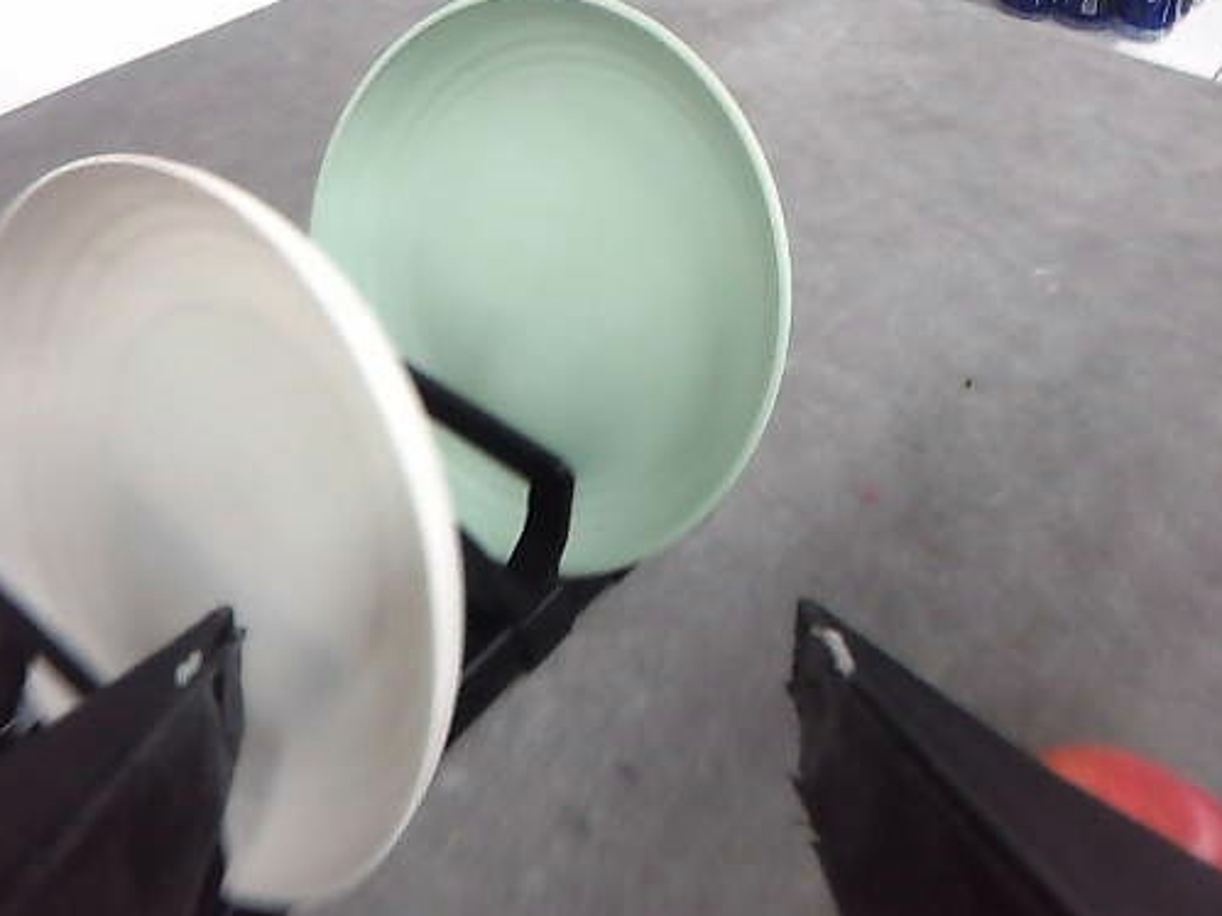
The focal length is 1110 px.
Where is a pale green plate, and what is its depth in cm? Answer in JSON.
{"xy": [544, 202], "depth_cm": 40.9}
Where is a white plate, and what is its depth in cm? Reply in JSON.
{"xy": [189, 424], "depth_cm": 33.6}
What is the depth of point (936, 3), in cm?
82.1
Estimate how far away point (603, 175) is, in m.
0.391
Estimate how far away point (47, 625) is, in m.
0.331
